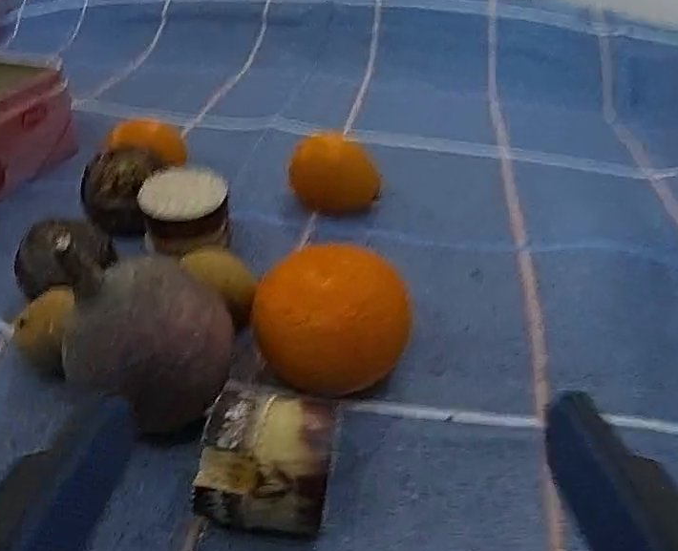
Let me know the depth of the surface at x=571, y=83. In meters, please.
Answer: 0.394
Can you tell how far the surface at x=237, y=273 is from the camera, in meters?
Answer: 0.188
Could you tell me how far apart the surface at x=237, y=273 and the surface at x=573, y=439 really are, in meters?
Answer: 0.123
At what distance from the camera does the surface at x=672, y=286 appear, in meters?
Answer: 0.217
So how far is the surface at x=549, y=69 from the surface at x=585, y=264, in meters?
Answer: 0.231
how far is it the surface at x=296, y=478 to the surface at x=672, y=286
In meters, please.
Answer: 0.181
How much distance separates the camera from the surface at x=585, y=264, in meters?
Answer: 0.228
